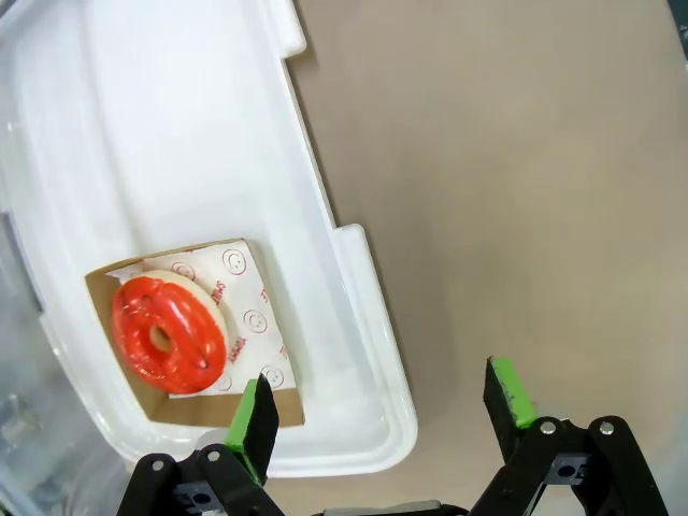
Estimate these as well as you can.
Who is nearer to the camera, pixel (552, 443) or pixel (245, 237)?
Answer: pixel (552, 443)
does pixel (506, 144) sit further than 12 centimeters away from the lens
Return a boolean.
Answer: True
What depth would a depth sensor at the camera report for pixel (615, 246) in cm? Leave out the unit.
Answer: 19.4
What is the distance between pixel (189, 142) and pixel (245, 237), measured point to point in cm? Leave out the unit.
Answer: 6.5
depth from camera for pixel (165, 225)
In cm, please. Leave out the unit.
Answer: 22.0
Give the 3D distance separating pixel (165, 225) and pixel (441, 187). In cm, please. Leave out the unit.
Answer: 16.1
